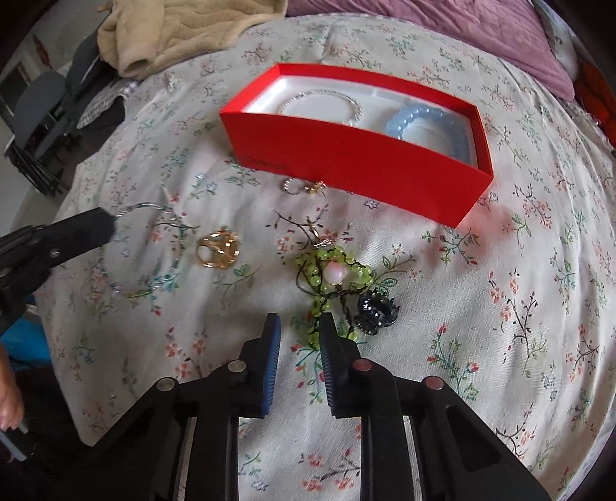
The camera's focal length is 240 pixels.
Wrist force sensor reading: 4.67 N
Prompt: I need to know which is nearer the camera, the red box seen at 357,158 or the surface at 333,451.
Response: the surface at 333,451

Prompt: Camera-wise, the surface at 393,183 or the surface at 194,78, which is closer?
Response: the surface at 393,183

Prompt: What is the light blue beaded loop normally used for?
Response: It is normally worn around the wrist as a bracelet.

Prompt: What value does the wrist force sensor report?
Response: 4.67 N

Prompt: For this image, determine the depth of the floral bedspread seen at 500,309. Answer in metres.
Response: 0.111 metres

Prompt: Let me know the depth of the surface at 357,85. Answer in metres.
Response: 0.157 metres

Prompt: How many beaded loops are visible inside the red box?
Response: There are two beaded loops inside the red box.

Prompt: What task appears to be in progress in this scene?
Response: Small pieces of jewellery appear to be being picked up and placed into the red box.

